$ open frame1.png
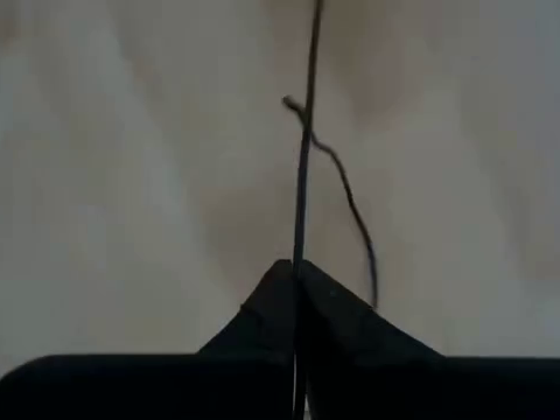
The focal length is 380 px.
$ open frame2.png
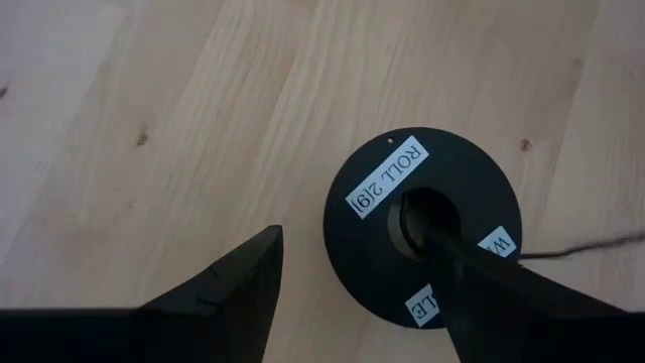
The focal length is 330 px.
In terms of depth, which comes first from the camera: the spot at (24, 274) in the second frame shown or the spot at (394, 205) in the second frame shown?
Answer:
spot at (394, 205) in the second frame shown
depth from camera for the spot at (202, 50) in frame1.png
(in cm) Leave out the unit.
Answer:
17.6
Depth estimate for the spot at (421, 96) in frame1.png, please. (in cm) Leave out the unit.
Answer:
17.5
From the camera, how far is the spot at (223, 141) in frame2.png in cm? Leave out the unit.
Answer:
14.9
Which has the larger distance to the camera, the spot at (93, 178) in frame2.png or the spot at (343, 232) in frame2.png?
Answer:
spot at (93, 178) in frame2.png
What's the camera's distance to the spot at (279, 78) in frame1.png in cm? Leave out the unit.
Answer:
17.6
